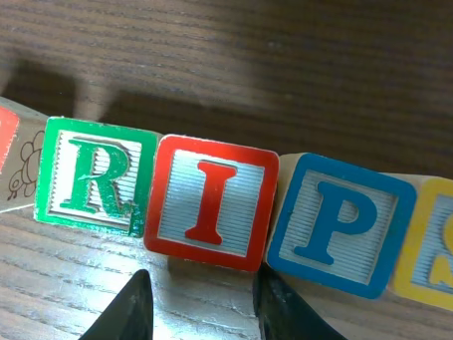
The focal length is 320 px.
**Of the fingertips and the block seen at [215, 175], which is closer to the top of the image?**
The block seen at [215, 175] is nearer the top of the image than the fingertips.

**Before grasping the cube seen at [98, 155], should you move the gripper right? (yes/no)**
No

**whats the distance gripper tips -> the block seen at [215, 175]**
About 3.9 cm from the block seen at [215, 175].

